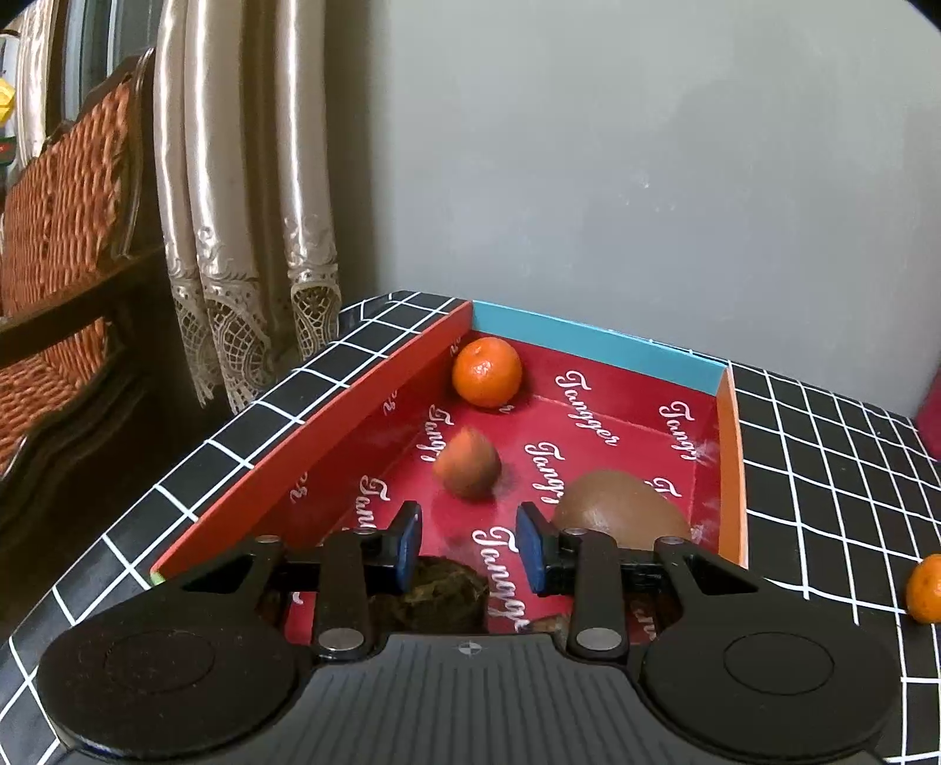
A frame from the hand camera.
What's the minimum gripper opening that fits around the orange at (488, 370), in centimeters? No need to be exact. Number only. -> 4
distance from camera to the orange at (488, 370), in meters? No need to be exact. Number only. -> 0.26
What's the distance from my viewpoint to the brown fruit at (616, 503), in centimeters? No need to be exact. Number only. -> 15
